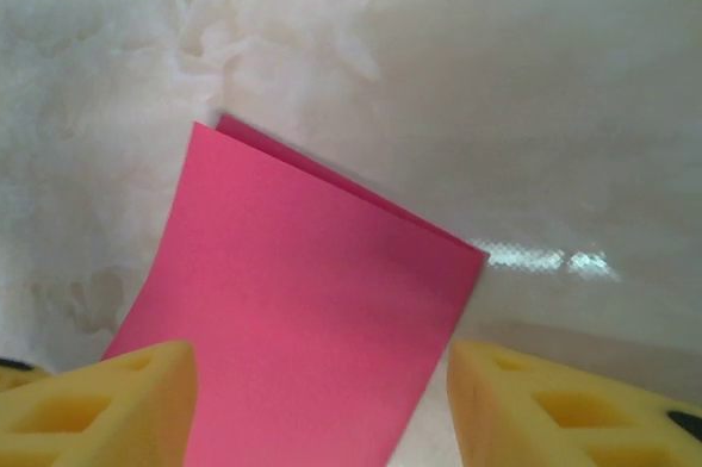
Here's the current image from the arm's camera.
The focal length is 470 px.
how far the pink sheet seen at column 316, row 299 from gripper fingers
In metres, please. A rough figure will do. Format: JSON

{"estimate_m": 0.04}

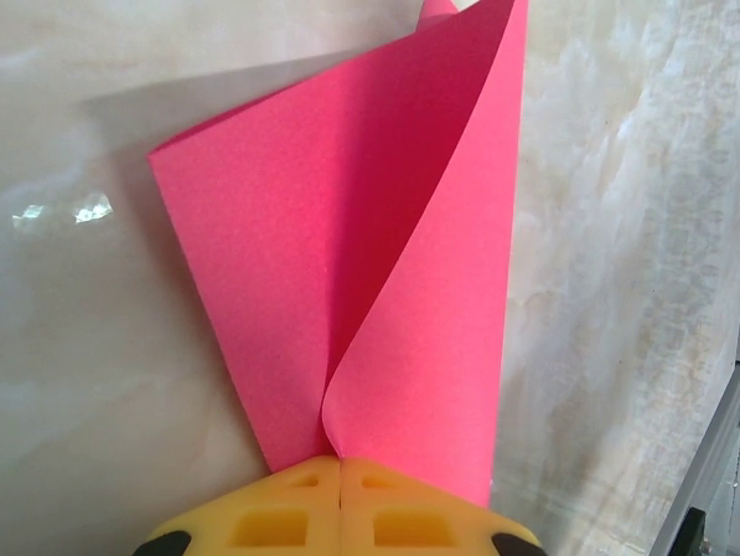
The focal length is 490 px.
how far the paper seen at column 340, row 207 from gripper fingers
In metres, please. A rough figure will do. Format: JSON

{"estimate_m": 0.05}

